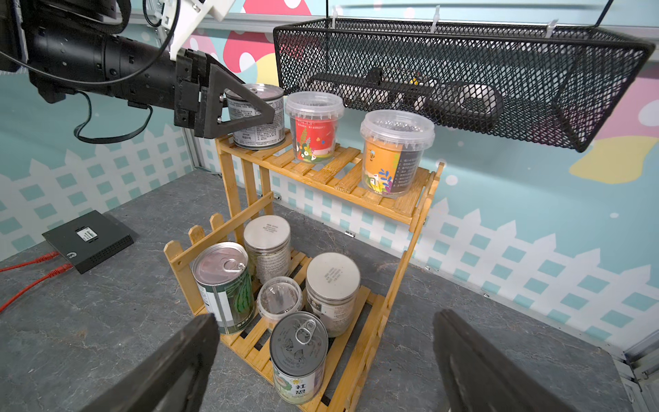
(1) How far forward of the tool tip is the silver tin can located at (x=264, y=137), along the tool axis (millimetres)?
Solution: The axial distance from the jaws to the silver tin can located at (x=264, y=137) is 246 mm.
